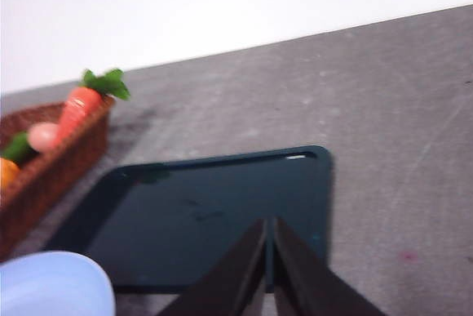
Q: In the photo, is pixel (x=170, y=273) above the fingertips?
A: no
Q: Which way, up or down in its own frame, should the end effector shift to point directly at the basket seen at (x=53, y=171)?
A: down
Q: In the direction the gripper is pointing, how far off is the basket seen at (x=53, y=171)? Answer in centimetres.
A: 25.9
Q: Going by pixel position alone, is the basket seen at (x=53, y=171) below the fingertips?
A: no
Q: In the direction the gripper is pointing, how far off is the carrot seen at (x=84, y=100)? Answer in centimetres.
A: 34.9
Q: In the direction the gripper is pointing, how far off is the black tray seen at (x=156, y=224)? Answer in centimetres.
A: 18.7
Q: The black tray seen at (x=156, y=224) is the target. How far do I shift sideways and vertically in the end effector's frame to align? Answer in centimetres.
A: 10.3 to the left; 12.5 down
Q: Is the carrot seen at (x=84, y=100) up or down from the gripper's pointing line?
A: down
